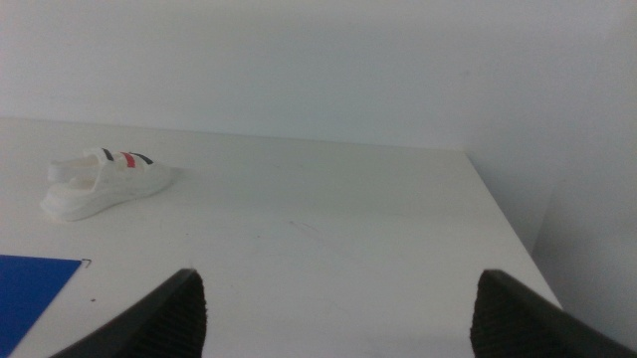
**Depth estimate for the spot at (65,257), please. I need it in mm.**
385 millimetres

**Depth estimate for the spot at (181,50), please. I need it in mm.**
594 millimetres

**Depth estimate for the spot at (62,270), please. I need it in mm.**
369 millimetres

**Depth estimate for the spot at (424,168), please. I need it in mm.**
599 millimetres

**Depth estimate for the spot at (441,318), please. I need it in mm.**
347 millimetres

